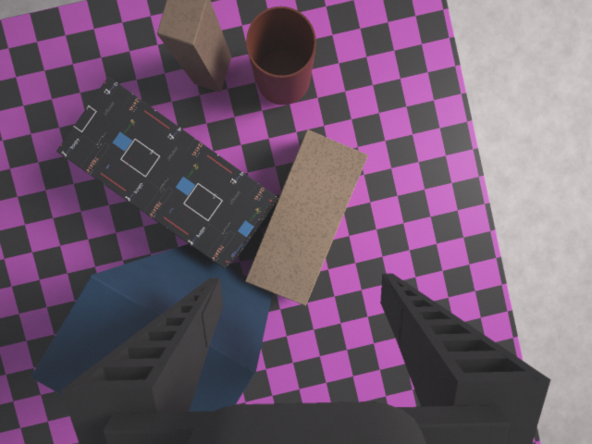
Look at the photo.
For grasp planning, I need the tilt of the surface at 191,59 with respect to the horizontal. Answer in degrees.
90 degrees.

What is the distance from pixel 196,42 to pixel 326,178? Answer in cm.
14.3 cm.

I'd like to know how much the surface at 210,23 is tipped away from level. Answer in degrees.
90 degrees.

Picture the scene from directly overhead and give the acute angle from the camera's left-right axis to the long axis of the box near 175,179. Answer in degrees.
35 degrees.

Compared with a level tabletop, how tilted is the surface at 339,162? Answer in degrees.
0 degrees.

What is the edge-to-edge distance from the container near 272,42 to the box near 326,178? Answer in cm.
3.7 cm.

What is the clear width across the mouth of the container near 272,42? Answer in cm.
5.1 cm.

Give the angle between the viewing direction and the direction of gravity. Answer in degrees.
2 degrees.

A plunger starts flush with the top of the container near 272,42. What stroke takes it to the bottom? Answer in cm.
6.4 cm.

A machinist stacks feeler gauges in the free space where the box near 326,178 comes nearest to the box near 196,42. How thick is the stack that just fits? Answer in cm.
9.4 cm.

